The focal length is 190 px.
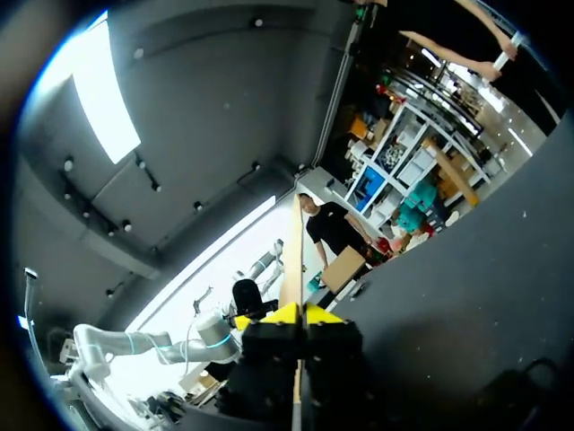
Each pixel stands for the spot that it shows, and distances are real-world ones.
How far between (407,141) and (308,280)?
108.93 inches

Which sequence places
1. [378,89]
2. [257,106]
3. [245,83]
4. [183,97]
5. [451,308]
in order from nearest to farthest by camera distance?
[451,308]
[183,97]
[378,89]
[245,83]
[257,106]

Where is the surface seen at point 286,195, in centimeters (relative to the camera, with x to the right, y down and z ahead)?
(-30.4, -76.7, 402.7)

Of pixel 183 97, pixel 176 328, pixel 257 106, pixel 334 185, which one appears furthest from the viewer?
pixel 334 185

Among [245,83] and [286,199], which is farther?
[286,199]

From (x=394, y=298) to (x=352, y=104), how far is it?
3868 millimetres

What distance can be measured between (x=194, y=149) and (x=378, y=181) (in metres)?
2.89

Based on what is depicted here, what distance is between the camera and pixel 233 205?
3.65 metres

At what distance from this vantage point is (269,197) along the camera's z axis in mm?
3832

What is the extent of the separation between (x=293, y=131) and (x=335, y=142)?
43.17 inches

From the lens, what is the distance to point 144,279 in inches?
109.88

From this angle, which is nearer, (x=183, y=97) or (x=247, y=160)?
(x=183, y=97)

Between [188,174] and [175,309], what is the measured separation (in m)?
2.52

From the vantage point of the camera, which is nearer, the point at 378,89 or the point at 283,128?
the point at 378,89

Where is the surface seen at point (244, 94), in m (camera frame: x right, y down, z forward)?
(-0.792, -1.915, 2.054)

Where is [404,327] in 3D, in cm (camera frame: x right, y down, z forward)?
(17.7, 16.5, 25.6)

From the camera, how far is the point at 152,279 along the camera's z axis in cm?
275.1

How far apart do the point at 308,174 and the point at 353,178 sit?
116.9cm

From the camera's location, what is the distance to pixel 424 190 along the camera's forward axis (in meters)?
2.06

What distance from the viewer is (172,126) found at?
1.64 m

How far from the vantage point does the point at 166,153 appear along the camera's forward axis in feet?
6.15

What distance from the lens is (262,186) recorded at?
3893 mm

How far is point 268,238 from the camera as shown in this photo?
3.61m
